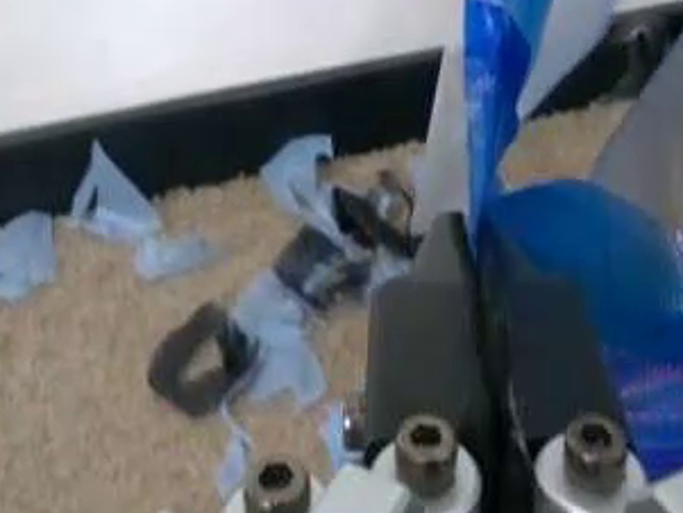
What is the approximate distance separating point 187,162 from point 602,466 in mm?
448

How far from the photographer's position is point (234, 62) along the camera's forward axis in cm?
48.3

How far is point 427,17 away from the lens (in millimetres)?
486

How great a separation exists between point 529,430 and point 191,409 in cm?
33.6

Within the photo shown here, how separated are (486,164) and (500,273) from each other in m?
0.021

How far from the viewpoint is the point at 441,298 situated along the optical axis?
112 mm

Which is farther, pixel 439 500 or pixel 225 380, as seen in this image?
pixel 225 380

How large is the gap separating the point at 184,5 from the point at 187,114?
0.179 ft

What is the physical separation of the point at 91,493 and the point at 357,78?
25.3cm

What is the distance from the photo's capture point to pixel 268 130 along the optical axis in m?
0.504

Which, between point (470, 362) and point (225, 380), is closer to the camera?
point (470, 362)

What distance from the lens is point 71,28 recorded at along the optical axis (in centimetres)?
45.6

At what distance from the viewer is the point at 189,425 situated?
400mm

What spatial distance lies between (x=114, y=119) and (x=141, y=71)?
3.0 centimetres

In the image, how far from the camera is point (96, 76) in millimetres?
473

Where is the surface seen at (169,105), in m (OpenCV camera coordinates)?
(-0.109, -0.073, 0.488)

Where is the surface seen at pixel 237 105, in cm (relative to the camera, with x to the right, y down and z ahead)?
(-6.6, -7.4, 49.2)

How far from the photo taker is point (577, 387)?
0.095 m

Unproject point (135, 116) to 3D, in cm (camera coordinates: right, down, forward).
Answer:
(-13.0, -6.7, 48.6)

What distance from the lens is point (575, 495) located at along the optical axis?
0.082 m
